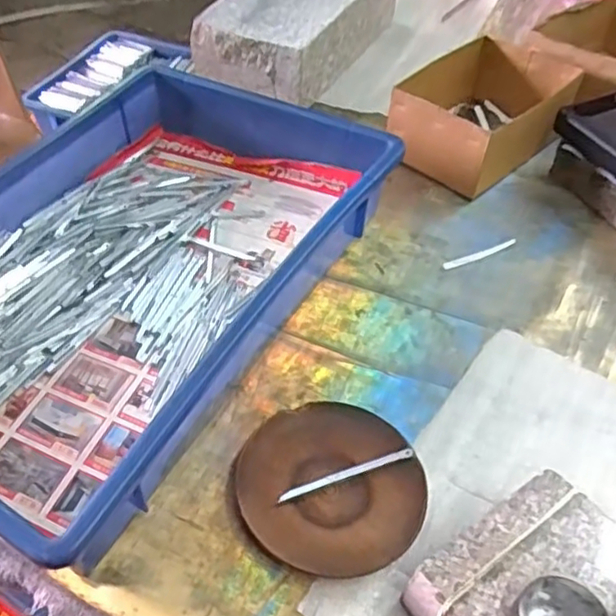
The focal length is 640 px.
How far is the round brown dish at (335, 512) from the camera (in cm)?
40.9
